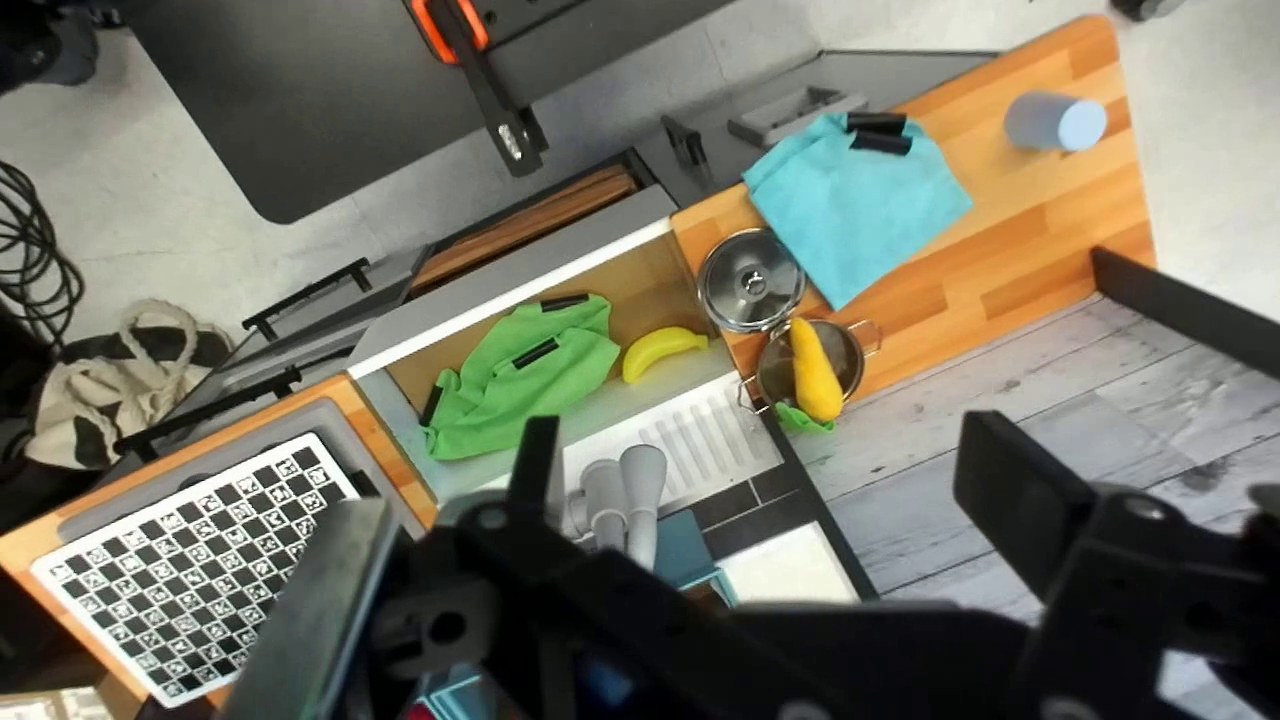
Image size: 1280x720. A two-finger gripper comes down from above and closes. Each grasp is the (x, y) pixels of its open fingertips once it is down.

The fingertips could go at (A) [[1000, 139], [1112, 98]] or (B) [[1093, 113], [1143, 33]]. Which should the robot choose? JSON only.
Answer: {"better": "A", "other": "finger_hits_object"}

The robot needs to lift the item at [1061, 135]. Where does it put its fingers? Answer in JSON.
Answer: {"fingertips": [[1032, 160], [1073, 81]]}

